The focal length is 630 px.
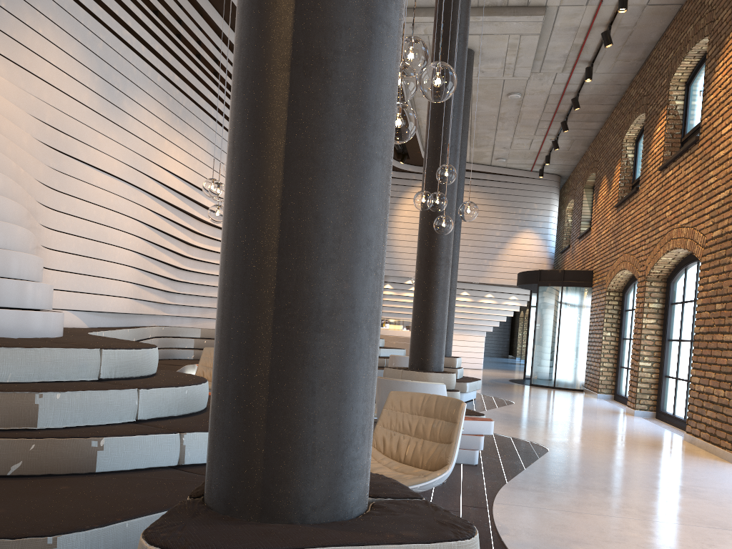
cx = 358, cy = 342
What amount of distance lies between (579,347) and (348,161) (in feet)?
46.3

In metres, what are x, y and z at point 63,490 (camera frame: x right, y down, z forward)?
(-1.19, 0.60, 2.55)

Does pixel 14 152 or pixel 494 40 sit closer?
pixel 14 152

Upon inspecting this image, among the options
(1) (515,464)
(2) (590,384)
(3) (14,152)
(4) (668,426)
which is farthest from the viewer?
(2) (590,384)

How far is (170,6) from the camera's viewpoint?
773 centimetres

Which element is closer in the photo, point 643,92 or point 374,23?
point 374,23

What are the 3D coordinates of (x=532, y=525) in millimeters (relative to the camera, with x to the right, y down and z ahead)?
(1045, 1098, 3795)

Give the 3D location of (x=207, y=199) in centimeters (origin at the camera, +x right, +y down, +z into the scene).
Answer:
(-219, -208, 914)

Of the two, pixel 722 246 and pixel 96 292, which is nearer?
pixel 96 292

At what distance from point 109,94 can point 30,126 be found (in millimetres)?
1388

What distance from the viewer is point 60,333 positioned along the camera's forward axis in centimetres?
412

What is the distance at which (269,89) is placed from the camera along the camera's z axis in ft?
4.18

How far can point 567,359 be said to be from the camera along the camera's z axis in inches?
572

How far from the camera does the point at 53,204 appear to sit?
18.7ft

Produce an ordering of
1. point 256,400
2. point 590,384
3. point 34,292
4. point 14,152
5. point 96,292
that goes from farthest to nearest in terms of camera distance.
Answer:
point 590,384
point 96,292
point 14,152
point 34,292
point 256,400

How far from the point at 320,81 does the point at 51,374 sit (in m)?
2.45

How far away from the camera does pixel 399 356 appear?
8815 mm

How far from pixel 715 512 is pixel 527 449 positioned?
7.16ft

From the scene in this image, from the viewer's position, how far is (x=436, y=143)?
652 centimetres

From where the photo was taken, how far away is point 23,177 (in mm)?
4926

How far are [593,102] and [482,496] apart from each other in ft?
37.4

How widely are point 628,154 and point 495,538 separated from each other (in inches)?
436

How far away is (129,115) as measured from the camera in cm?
691
